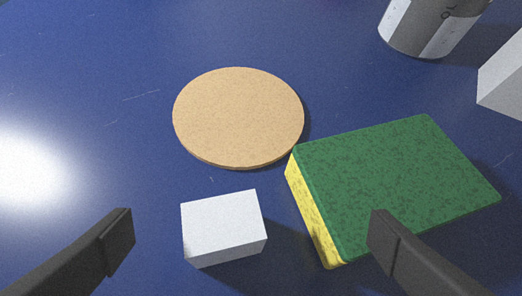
Up or down in my own frame, to aim at the coaster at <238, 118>?

up

Relative to the claw's center line in the wrist camera, how far up or down is the block at <222, 228>?

5 mm down

How far above or below the gripper's pointing line is the sponge at <382, 178> in the wrist camera image?

7 mm up

Operator check: the coaster left or right of TCP?

left

Work out how far the block at <222, 228> is from the camera's viewpoint.

98 mm

Which vertical adjustment, up or down in the camera picture, aims the jaws straight at the spot at <19, 69>?

up

What's the left-right, up-down, front-back correction to get the jaws on the spot at <13, 163>?

142 mm left, 6 mm up, 56 mm forward

Looking at this frame, should the TCP go left to align with the sponge at <382, 178>? Reply YES or NO.

NO

